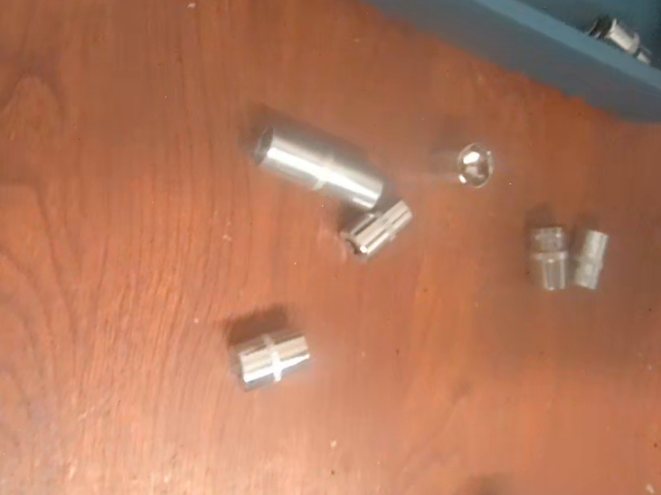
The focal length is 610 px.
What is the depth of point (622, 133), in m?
0.292
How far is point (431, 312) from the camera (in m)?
0.258
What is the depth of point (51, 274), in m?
0.208
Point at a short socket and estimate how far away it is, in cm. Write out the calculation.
Pixel: (278, 353)
Edges: (236, 368), (307, 348)
Size in the image = sqrt((307 - 236)**2 + (368 - 348)**2) = 74 px
Actual size ~ 2.7 cm
Distance from the camera = focal length * actual size / size in the image = 610 * 2.7 / 74 = 22.3 cm
